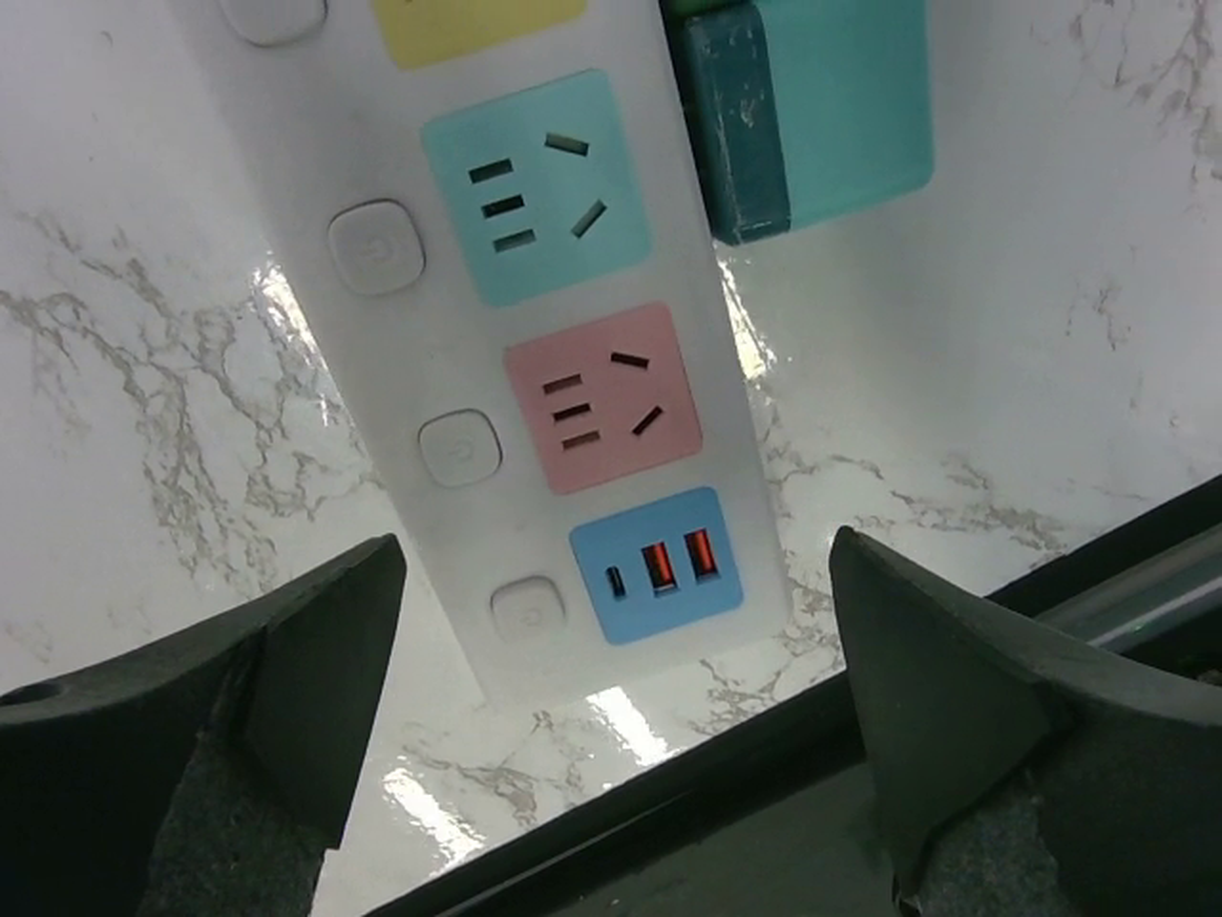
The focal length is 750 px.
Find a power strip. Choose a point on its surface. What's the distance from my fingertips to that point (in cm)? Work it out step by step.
Where the fingertips would meet: pixel (613, 555), depth: about 14.9 cm
Power strip: pixel (472, 172), depth: about 13.1 cm
Ahead = object depth - fingertip depth = 13.1 - 14.9 = -1.8 cm
Right of the fingertips: about -2.5 cm
Down from the fingertips: about -6.9 cm
Straight-line distance = sqrt(ahead^2 + right^2 + down^2) = sqrt((-1.8)^2 + (-2.5)^2 + (-6.9)^2) = 7.6 cm
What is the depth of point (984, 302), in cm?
18.6
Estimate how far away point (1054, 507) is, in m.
0.216
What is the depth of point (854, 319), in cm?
18.4
